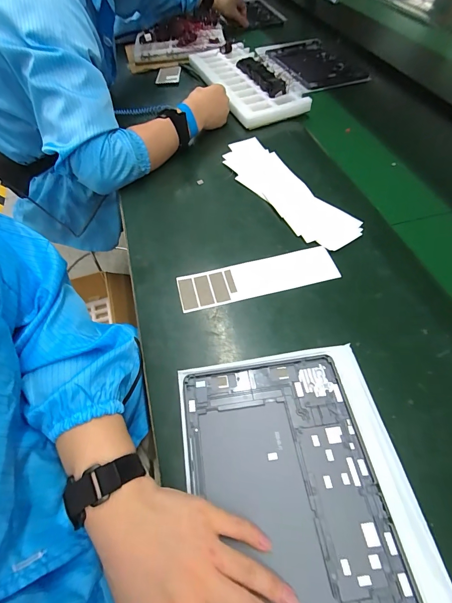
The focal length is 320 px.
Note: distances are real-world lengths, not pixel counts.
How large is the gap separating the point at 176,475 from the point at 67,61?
22.75 inches

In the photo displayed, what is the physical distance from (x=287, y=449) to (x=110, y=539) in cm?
16.9

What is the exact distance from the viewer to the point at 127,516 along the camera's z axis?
0.253m

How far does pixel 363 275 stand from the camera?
17.07 inches

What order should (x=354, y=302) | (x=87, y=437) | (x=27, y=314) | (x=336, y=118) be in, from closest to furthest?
(x=87, y=437)
(x=27, y=314)
(x=354, y=302)
(x=336, y=118)

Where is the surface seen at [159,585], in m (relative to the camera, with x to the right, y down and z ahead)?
(-0.049, 0.201, 0.238)

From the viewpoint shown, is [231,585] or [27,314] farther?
[27,314]

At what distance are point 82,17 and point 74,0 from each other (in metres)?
0.022

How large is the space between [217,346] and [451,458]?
255 mm

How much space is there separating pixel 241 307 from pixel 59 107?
411mm

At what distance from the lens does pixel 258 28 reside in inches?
39.98

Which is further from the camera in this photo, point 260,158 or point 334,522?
point 260,158

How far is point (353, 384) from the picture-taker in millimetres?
357

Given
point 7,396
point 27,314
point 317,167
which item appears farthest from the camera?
point 317,167

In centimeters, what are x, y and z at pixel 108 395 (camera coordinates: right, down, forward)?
(-11.3, 8.9, 30.6)

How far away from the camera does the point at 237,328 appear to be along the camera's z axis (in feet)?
1.302

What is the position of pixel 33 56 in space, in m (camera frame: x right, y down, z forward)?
(-0.281, -0.359, 0.430)

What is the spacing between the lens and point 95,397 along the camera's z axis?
29.5cm

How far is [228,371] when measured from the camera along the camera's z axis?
1.193 ft

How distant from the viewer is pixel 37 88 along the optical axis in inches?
17.56

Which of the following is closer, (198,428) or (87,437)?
(87,437)

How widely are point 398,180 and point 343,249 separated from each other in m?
0.229

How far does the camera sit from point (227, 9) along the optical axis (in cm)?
91.8
